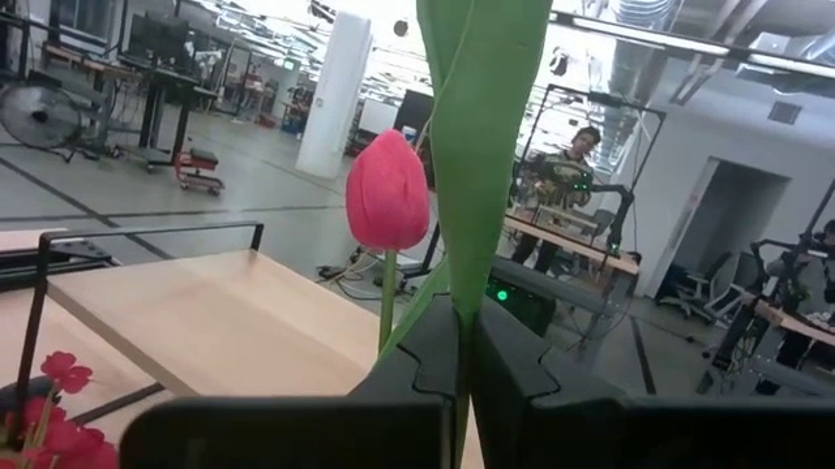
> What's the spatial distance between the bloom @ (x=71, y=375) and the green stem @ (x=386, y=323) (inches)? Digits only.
12.3
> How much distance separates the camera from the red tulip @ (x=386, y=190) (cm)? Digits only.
15.6
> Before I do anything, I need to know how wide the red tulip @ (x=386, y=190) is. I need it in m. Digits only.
0.031
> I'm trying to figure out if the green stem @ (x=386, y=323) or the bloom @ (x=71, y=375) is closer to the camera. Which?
green stem
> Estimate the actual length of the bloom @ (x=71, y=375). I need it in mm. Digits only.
33
